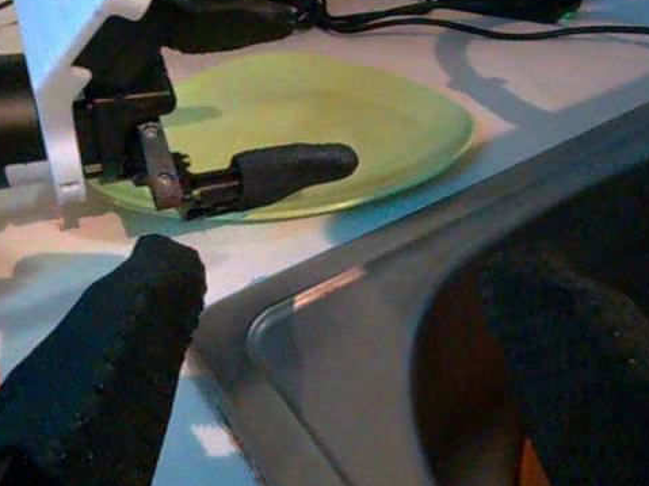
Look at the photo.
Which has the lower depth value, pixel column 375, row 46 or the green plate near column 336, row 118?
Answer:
green plate near column 336, row 118
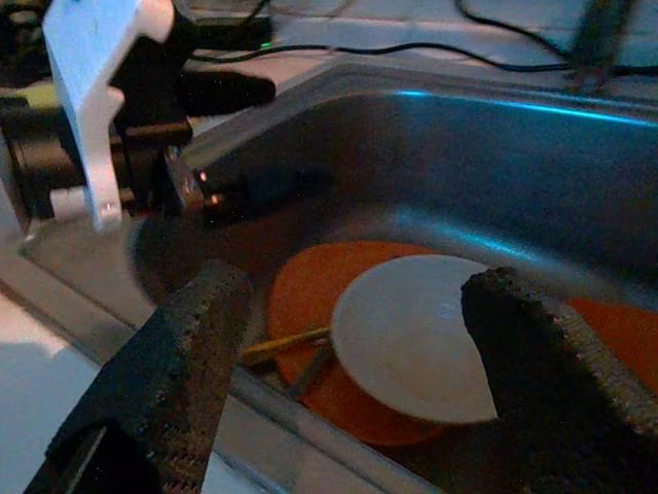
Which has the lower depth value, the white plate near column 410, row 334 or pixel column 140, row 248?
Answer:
pixel column 140, row 248
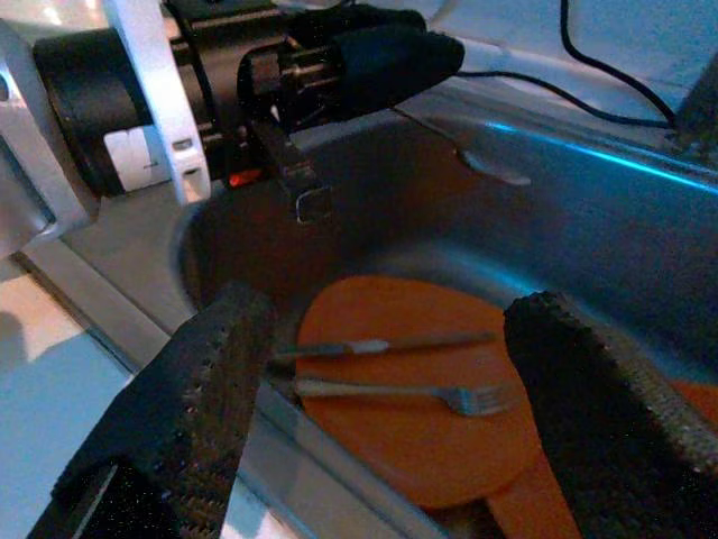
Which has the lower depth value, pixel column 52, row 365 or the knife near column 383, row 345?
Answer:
pixel column 52, row 365
